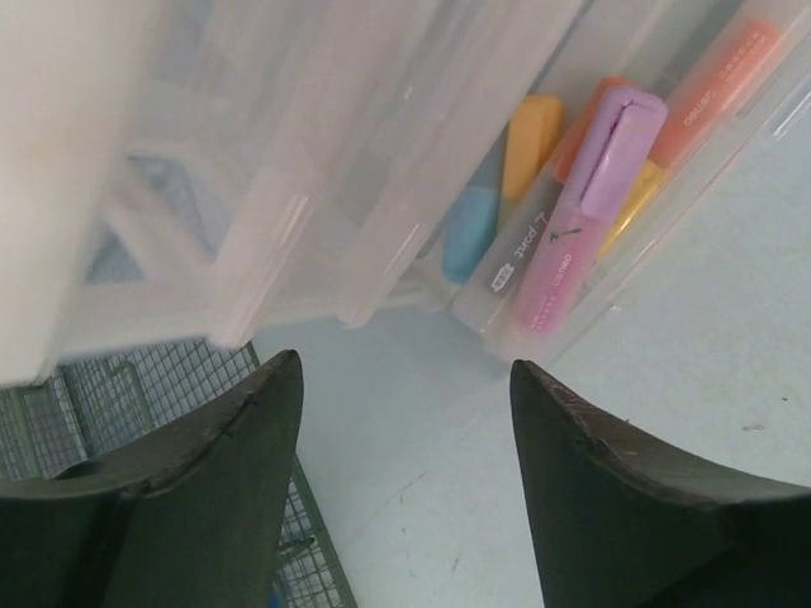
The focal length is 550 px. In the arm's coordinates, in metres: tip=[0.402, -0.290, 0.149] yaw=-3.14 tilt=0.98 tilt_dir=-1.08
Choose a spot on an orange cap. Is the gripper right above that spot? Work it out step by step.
Orange cap: pixel (565, 152)
Going straight down, the gripper lands at: (541, 336)
Offset right in the picture ≈ 0.012 m
Offset up in the picture ≈ 0.075 m
Picture right, in the arm's axes = (cos(yaw), sin(yaw)) = (cos(-3.14), sin(-3.14)) = (-1.000, -0.002)
Picture up, in the arm's axes = (-sin(yaw), cos(yaw)) = (0.002, -1.000)
Move = offset right · picture right + offset up · picture up = 0.012 · (-1.000, -0.002) + 0.075 · (0.002, -1.000) = (-0.012, -0.075) m
Target = tip + move = (0.402, -0.290) + (-0.012, -0.075) = (0.390, -0.365) m
Distance to move = √((-0.012)² + (-0.075)²) = 0.076 m
Lined up (within 0.02 m)? 0.076 ≥ 0.02, so no
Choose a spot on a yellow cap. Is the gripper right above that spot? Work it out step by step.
Yellow cap: pixel (535, 123)
Going straight down, the gripper lands at: (541, 336)
Offset right in the picture ≈ -0.005 m
Offset up in the picture ≈ 0.091 m
Picture right, in the arm's axes = (cos(yaw), sin(yaw)) = (cos(-3.14), sin(-3.14)) = (-1.000, -0.002)
Picture up, in the arm's axes = (-sin(yaw), cos(yaw)) = (0.002, -1.000)
Move = offset right · picture right + offset up · picture up = -0.005 · (-1.000, -0.002) + 0.091 · (0.002, -1.000) = (0.005, -0.091) m
Target = tip + move = (0.402, -0.290) + (0.005, -0.091) = (0.407, -0.381) m
Distance to move = √(0.005² + (-0.091)²) = 0.091 m
Lined up (within 0.02 m)? 0.091 ≥ 0.02, so no
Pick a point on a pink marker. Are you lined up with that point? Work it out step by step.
Pink marker: pixel (632, 110)
Going straight down, the gripper lands at: (541, 336)
Offset right in the picture ≈ 0.041 m
Offset up in the picture ≈ 0.082 m
Picture right, in the arm's axes = (cos(yaw), sin(yaw)) = (cos(-3.14), sin(-3.14)) = (-1.000, -0.002)
Picture up, in the arm's axes = (-sin(yaw), cos(yaw)) = (0.002, -1.000)
Move = offset right · picture right + offset up · picture up = 0.041 · (-1.000, -0.002) + 0.082 · (0.002, -1.000) = (-0.041, -0.082) m
Target = tip + move = (0.402, -0.290) + (-0.041, -0.082) = (0.361, -0.372) m
Distance to move = √((-0.041)² + (-0.082)²) = 0.092 m
Lined up (within 0.02 m)? 0.092 ≥ 0.02, so no
